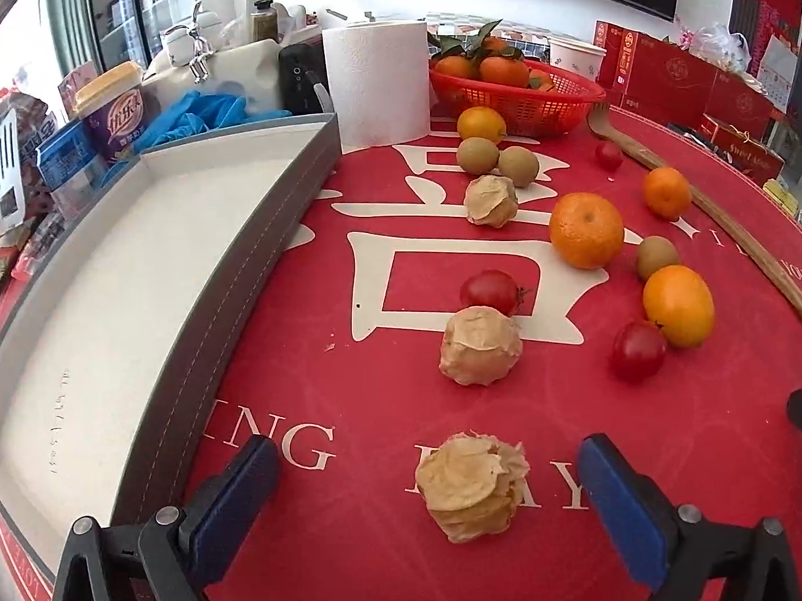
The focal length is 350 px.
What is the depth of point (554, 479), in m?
0.107
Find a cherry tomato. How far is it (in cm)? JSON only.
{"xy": [491, 292], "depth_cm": 12.9}
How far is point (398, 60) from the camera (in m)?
0.190
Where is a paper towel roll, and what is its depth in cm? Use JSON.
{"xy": [377, 83], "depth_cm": 20.2}
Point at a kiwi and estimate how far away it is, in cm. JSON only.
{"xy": [656, 257], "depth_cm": 14.3}
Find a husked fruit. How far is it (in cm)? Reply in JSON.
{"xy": [471, 487], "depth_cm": 8.3}
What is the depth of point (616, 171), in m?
0.232
